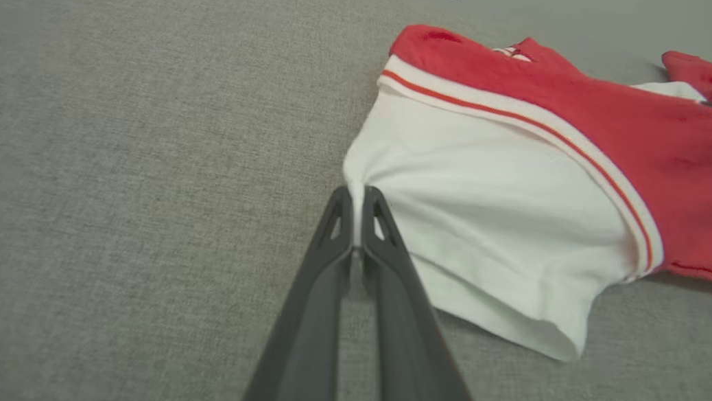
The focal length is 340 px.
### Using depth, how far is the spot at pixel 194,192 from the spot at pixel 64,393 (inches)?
roughly 3.0 in

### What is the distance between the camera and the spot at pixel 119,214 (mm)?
roughly 125 mm

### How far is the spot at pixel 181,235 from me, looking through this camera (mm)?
roughly 126 mm

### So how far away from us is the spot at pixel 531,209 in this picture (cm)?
roughly 14.4 cm

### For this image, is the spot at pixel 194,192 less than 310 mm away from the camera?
yes

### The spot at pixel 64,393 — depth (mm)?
roughly 97 mm

